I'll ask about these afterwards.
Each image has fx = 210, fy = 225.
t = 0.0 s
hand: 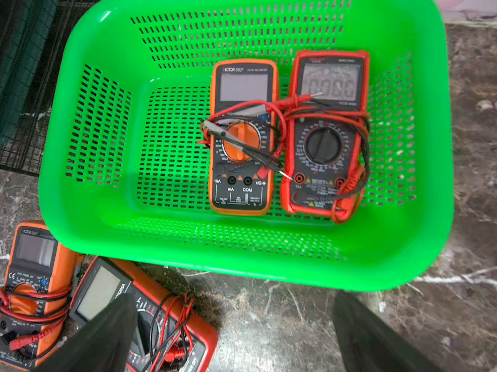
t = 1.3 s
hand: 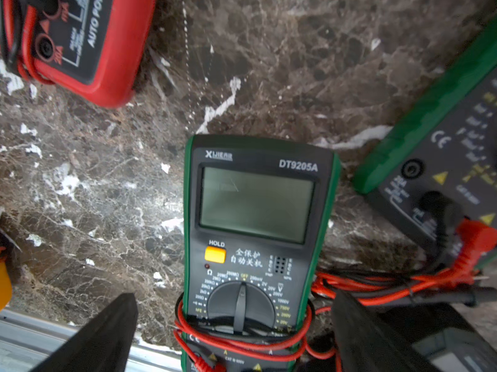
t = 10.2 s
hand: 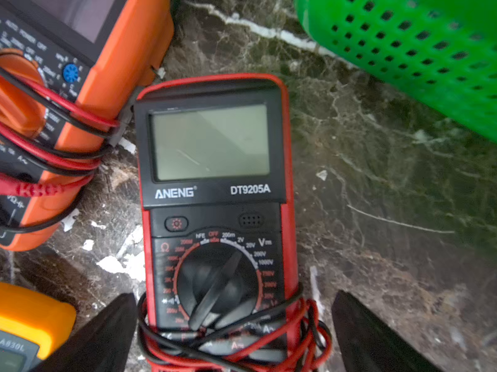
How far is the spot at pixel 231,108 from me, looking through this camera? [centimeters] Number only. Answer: 10.9
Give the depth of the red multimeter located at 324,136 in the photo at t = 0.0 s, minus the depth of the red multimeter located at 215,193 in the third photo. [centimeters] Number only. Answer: 11.0
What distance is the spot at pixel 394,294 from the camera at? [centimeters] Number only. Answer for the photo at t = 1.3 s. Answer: 13.0
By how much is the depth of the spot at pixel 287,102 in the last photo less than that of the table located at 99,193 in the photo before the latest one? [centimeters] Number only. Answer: 4.4
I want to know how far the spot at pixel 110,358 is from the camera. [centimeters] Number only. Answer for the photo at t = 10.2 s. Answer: 7.4
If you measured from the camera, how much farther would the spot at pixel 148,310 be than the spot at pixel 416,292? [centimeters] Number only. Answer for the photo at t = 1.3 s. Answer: 5.3
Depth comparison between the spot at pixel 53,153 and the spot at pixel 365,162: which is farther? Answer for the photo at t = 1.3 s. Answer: spot at pixel 53,153
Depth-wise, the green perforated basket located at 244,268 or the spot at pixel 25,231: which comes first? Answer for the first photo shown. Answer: green perforated basket located at 244,268
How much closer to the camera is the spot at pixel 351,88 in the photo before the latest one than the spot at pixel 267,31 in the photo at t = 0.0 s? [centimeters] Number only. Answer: 12.1
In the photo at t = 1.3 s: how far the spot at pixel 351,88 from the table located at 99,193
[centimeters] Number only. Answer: 19.1
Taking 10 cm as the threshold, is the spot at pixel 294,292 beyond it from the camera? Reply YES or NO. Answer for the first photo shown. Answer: YES
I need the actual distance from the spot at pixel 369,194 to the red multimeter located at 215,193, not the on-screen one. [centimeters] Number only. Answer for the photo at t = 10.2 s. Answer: 10.1
